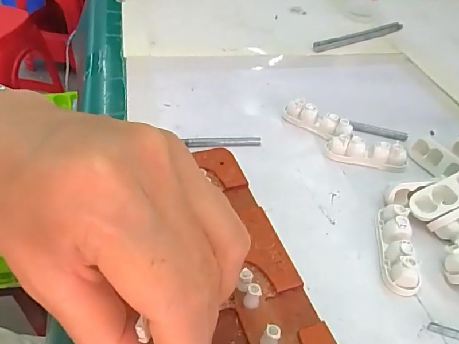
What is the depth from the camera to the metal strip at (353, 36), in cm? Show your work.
Edge pixels: (312, 48), (403, 25)
Real span across the view ≈ 11.5 cm
Span in the image = √((403 − 312)² + (48 − 25)²) = 94 px
Focal length ≈ 380 px
Depth = focal length × real span ÷ span in the image = 380 × 11.5 ÷ 94 = 46.5 cm
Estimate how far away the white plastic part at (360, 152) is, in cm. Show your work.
Edge pixels: (325, 145), (407, 159)
Real span across the view ≈ 6.4 cm
Span in the image = √((407 − 325)² + (159 − 145)²) = 83 px
Depth = focal length × real span ÷ span in the image = 380 × 6.4 ÷ 83 = 29.3 cm
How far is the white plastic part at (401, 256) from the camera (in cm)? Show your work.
Edge pixels: (388, 204), (405, 296)
Real span across the view ≈ 5.6 cm
Span in the image = √((405 − 388)² + (296 − 204)²) = 94 px
Depth = focal length × real span ÷ span in the image = 380 × 5.6 ÷ 94 = 22.6 cm
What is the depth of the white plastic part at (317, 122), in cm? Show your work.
Edge pixels: (285, 106), (350, 134)
Real span across the view ≈ 5.9 cm
Span in the image = √((350 − 285)² + (134 − 106)²) = 71 px
Depth = focal length × real span ÷ span in the image = 380 × 5.9 ÷ 71 = 31.6 cm
